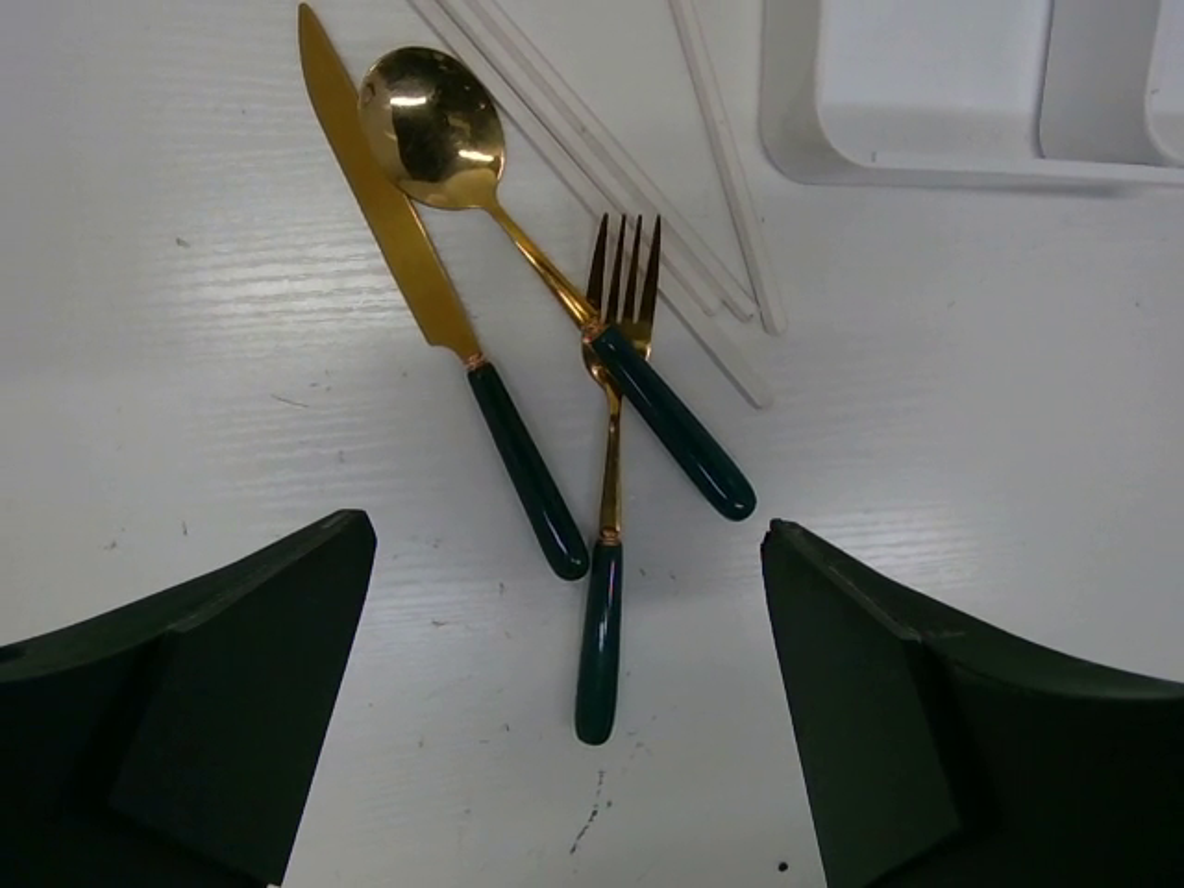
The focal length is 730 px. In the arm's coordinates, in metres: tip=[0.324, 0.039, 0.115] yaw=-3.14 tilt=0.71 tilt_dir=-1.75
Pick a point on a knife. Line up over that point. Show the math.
Knife: at (404, 245)
Spot straight below the gripper: (531, 448)
Offset right in the image ≈ -0.039 m
Offset up in the image ≈ 0.065 m
Image right, in the arm's axes = (cos(yaw), sin(yaw)) = (cos(-3.14), sin(-3.14)) = (-1.000, -0.002)
Image up, in the arm's axes = (-sin(yaw), cos(yaw)) = (0.002, -1.000)
Move = offset right * image right + offset up * image up = -0.039 * (-1.000, -0.002) + 0.065 * (0.002, -1.000) = (0.039, -0.065) m
Target = tip + move = (0.324, 0.039) + (0.039, -0.065) = (0.363, -0.026) m
Distance to move = sqrt(0.039^2 + (-0.065)^2) = 0.076 m
Lined up to begin with (within 0.02 m)? 0.076 >= 0.02, so no
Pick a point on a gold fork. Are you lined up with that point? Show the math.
Gold fork: at (635, 319)
Spot straight below the gripper: (531, 448)
Offset right in the image ≈ 0.035 m
Offset up in the image ≈ 0.043 m
Image right, in the arm's axes = (cos(yaw), sin(yaw)) = (cos(-3.14), sin(-3.14)) = (-1.000, -0.002)
Image up, in the arm's axes = (-sin(yaw), cos(yaw)) = (0.002, -1.000)
Move = offset right * image right + offset up * image up = 0.035 * (-1.000, -0.002) + 0.043 * (0.002, -1.000) = (-0.035, -0.043) m
Target = tip + move = (0.324, 0.039) + (-0.035, -0.043) = (0.289, -0.004) m
Distance to move = sqrt((-0.035)^2 + (-0.043)^2) = 0.055 m
Lined up (within 0.02 m)? 0.055 >= 0.02, so no
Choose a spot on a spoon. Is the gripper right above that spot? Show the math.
Spoon: at (430, 119)
Spot straight below the gripper: (531, 448)
Offset right in the image ≈ -0.030 m
Offset up in the image ≈ 0.100 m
Image right, in the arm's axes = (cos(yaw), sin(yaw)) = (cos(-3.14), sin(-3.14)) = (-1.000, -0.002)
Image up, in the arm's axes = (-sin(yaw), cos(yaw)) = (0.002, -1.000)
Move = offset right * image right + offset up * image up = -0.030 * (-1.000, -0.002) + 0.100 * (0.002, -1.000) = (0.030, -0.100) m
Target = tip + move = (0.324, 0.039) + (0.030, -0.100) = (0.354, -0.061) m
Distance to move = sqrt(0.030^2 + (-0.100)^2) = 0.104 m
Lined up (within 0.02 m)? 0.104 >= 0.02, so no
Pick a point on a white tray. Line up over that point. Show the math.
White tray: at (1012, 93)
Spot straight below the gripper: (531, 448)
Offset right in the image ≈ 0.165 m
Offset up in the image ≈ 0.121 m
Image right, in the arm's axes = (cos(yaw), sin(yaw)) = (cos(-3.14), sin(-3.14)) = (-1.000, -0.002)
Image up, in the arm's axes = (-sin(yaw), cos(yaw)) = (0.002, -1.000)
Move = offset right * image right + offset up * image up = 0.165 * (-1.000, -0.002) + 0.121 * (0.002, -1.000) = (-0.165, -0.121) m
Target = tip + move = (0.324, 0.039) + (-0.165, -0.121) = (0.159, -0.082) m
Distance to move = sqrt((-0.165)^2 + (-0.121)^2) = 0.205 m
Lined up to begin with (within 0.02 m)? 0.205 >= 0.02, so no
